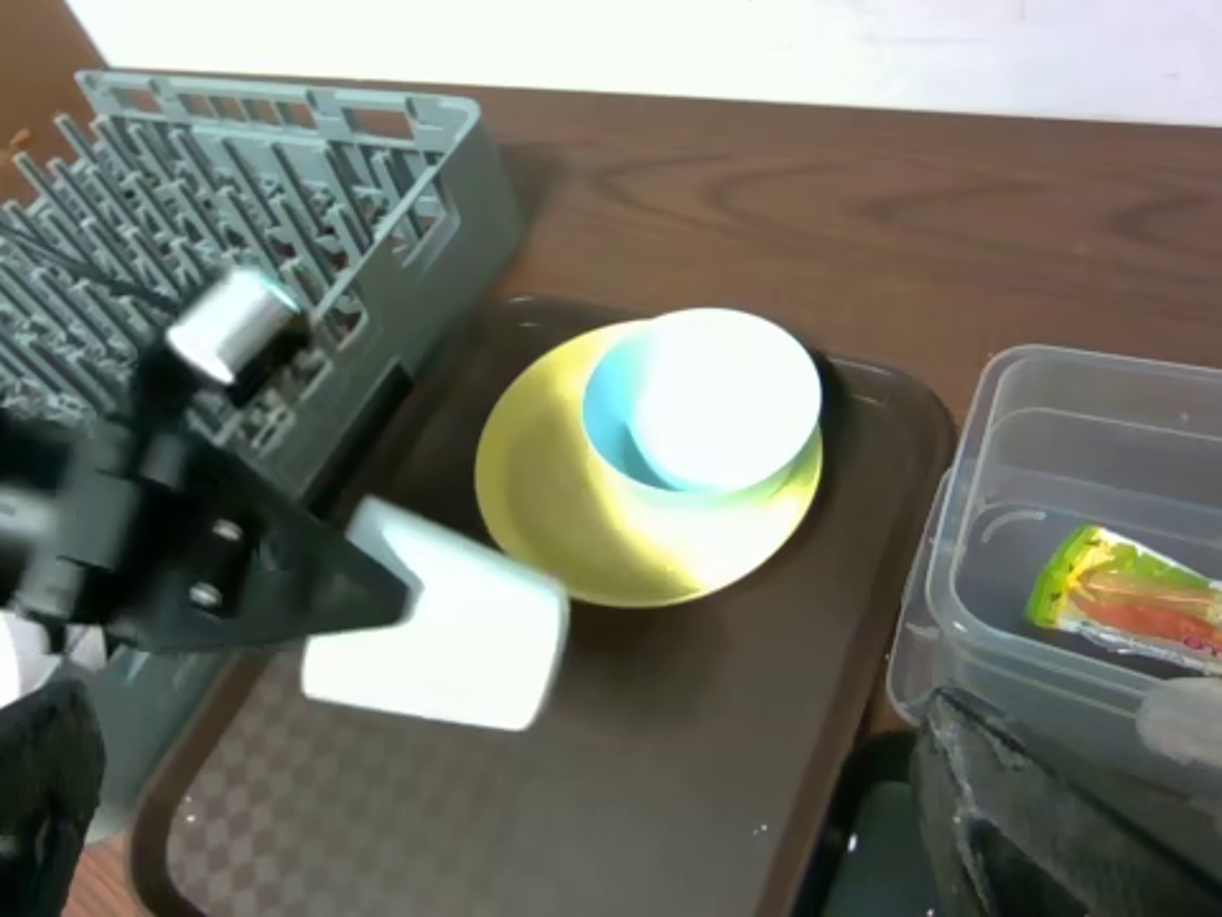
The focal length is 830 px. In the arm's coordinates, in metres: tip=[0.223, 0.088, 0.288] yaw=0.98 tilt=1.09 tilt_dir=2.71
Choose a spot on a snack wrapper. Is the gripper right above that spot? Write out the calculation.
Snack wrapper: at (1118, 594)
Where the gripper would land: below the image
Error right in the image ≈ 0.183 m
Error up in the image ≈ 0.126 m
Image right, in the arm's axes = (cos(yaw), sin(yaw)) = (cos(0.98), sin(0.98)) = (0.557, 0.830)
Image up, in the arm's axes = (-sin(yaw), cos(yaw)) = (-0.830, 0.557)
Move = error right * image right + error up * image up = 0.183 * (0.557, 0.830) + 0.126 * (-0.830, 0.557) = (-0.003, 0.222) m
Target = tip + move = (0.223, 0.088) + (-0.003, 0.222) = (0.220, 0.310) m
Distance to move = sqrt((-0.003)^2 + 0.222^2) = 0.222 m
Lined up (within 0.02 m)? 0.222 >= 0.02, so no
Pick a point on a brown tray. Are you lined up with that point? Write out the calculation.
Brown tray: at (642, 806)
Where the gripper would land: below the image
Error right in the image ≈ -0.023 m
Error up in the image ≈ 0.064 m
Image right, in the arm's axes = (cos(yaw), sin(yaw)) = (cos(0.98), sin(0.98)) = (0.557, 0.830)
Image up, in the arm's axes = (-sin(yaw), cos(yaw)) = (-0.830, 0.557)
Move = error right * image right + error up * image up = -0.023 * (0.557, 0.830) + 0.064 * (-0.830, 0.557) = (-0.066, 0.017) m
Target = tip + move = (0.223, 0.088) + (-0.066, 0.017) = (0.157, 0.105) m
Distance to move = sqrt((-0.066)^2 + 0.017^2) = 0.068 m
Lined up (within 0.02 m)? 0.068 >= 0.02, so no
